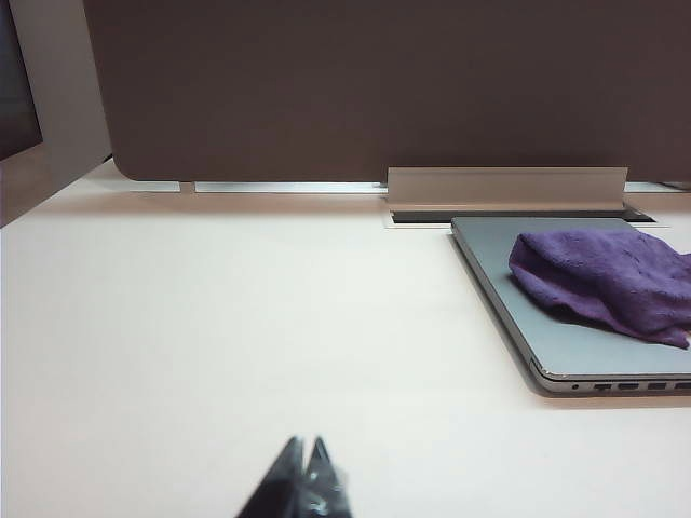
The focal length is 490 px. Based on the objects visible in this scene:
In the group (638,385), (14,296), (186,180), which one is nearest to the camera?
(638,385)

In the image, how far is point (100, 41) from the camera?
0.709 m

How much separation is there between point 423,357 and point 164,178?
59.0 cm

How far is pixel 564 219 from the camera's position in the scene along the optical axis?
0.663 metres

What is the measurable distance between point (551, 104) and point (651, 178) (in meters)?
0.223

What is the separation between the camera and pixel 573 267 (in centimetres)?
44.1

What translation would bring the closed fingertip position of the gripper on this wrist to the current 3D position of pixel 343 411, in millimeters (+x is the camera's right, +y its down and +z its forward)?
(1, 70, 256)

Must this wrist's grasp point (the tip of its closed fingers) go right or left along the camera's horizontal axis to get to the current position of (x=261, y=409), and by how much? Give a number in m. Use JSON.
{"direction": "left", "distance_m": 0.057}

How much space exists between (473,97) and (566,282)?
0.404 m

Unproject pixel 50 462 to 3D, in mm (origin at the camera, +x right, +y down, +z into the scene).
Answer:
(-192, 127, 309)

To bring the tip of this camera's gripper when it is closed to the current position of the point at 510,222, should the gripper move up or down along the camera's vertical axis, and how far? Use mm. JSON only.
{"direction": "up", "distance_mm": 87}

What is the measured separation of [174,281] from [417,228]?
1.071 ft

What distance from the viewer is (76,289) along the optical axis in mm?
518

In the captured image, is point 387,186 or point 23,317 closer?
point 23,317

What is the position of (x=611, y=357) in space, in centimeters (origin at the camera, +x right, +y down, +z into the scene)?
(19.7, 7.5, 37.8)

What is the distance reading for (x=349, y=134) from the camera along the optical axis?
2.547 feet

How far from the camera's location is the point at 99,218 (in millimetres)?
722

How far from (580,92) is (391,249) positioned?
40.6cm

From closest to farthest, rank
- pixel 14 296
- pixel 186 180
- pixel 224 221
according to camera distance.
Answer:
pixel 14 296 → pixel 224 221 → pixel 186 180

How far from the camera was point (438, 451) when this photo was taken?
31.9cm

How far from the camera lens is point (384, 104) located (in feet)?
2.476

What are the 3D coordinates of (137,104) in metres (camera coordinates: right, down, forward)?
(-0.332, -0.239, 0.753)

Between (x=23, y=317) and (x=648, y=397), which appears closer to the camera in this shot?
(x=648, y=397)

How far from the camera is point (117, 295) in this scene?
508 millimetres

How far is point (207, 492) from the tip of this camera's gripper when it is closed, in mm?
232

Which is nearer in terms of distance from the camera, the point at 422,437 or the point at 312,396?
the point at 422,437

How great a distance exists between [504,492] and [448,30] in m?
0.627
